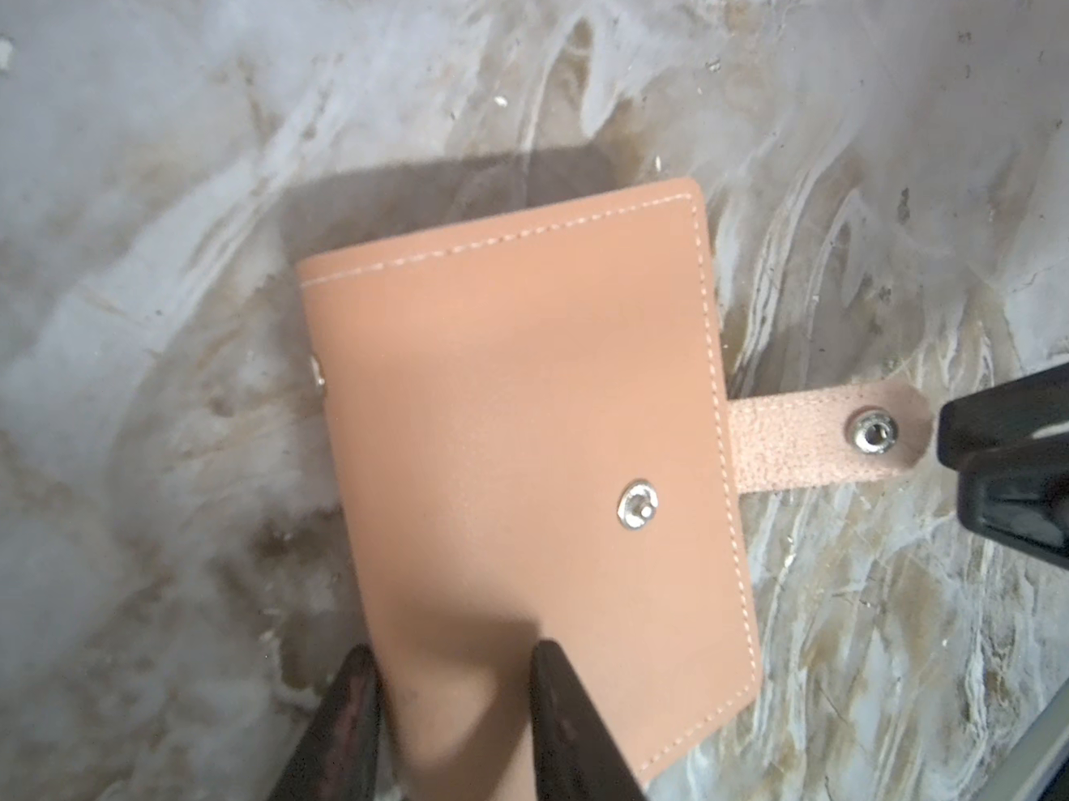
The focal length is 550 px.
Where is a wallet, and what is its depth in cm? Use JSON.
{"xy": [546, 448], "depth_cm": 8.9}
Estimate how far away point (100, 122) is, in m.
0.076
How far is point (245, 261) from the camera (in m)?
0.085
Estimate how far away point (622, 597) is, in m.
0.097
